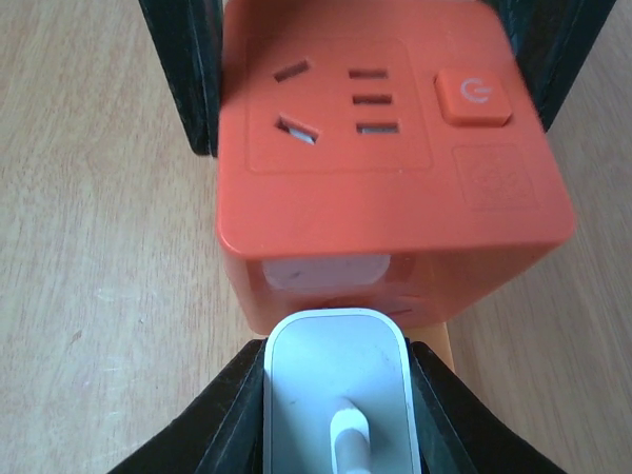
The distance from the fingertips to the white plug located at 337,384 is 2.0 cm.
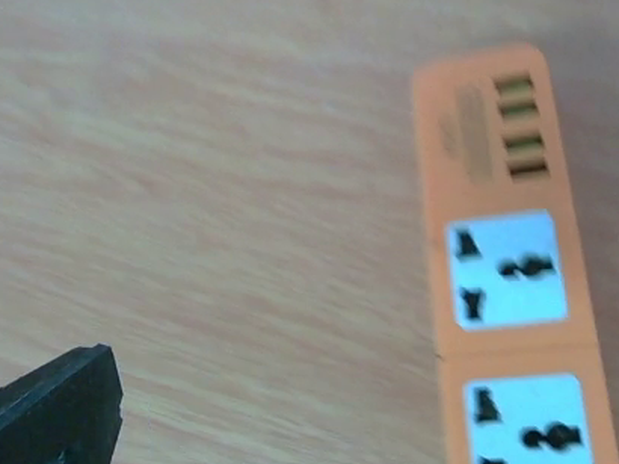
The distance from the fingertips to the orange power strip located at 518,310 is 9.5 cm.
